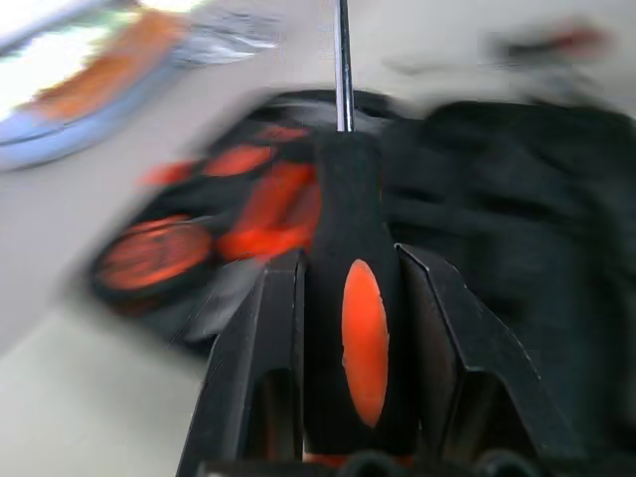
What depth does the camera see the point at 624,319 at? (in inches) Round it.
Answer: about 7 in
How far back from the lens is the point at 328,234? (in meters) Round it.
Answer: about 0.09 m
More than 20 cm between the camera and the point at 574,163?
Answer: yes
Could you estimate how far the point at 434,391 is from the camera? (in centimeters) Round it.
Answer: about 7 cm
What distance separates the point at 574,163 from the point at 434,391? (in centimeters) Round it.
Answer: about 25 cm
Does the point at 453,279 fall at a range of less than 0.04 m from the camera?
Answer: no
